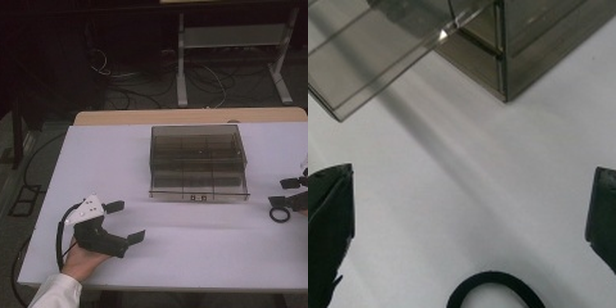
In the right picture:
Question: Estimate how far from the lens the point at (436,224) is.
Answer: 17.6 centimetres

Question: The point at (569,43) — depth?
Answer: 20.8 centimetres

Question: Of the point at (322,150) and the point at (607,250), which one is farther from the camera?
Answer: the point at (322,150)

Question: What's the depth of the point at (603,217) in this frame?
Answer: 9.3 centimetres

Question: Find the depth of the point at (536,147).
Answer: 19.0 centimetres

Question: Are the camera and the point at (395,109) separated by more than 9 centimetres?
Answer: yep

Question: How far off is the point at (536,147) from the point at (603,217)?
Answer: 9.9 centimetres

